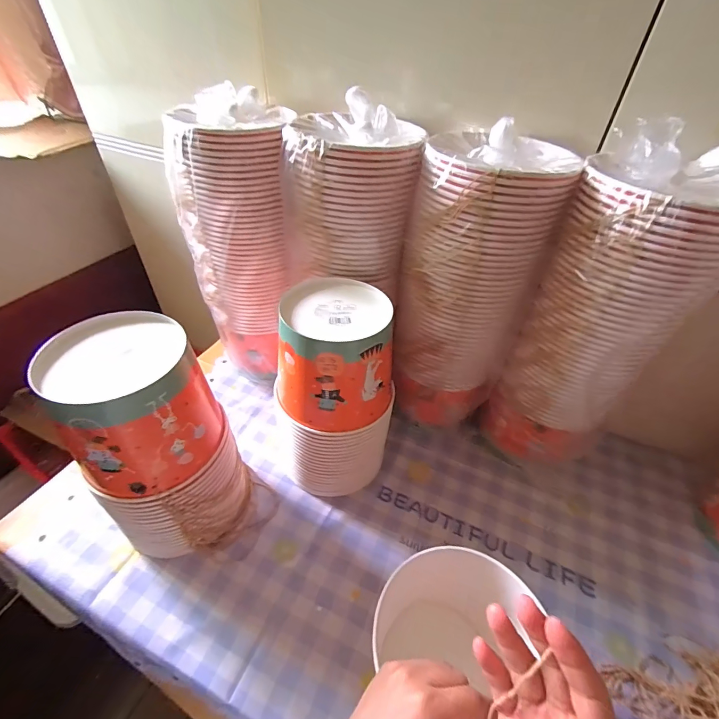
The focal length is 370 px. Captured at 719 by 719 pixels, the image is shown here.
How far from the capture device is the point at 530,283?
449 mm

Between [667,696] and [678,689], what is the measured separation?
15mm

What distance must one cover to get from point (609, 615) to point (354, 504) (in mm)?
350

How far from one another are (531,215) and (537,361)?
0.183 metres

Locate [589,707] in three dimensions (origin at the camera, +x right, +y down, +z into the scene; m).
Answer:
(0.115, 0.174, 0.187)

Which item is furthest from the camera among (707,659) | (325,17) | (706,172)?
(325,17)

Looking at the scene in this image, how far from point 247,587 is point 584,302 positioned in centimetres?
51.9

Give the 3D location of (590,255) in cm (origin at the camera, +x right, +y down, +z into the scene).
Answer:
(23.3, -10.4, 37.6)

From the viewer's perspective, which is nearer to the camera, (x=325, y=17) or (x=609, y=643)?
(x=609, y=643)

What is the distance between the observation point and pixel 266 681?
0.404 meters

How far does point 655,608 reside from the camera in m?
0.483

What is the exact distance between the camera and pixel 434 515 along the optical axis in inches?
21.95

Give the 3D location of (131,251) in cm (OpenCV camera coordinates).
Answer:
(-63.5, -30.2, 104.1)

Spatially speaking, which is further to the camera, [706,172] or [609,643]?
[609,643]

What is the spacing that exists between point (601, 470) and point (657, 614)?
203 millimetres

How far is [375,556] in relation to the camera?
508 millimetres

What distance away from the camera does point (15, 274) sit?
3.346 feet

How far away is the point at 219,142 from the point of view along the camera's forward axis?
17.39 inches

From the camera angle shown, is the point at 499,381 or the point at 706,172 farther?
the point at 499,381

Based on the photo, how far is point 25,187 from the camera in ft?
2.850

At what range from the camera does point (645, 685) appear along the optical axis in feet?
1.363

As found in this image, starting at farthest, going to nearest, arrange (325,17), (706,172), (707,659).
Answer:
(325,17)
(707,659)
(706,172)

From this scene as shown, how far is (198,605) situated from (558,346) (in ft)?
1.752
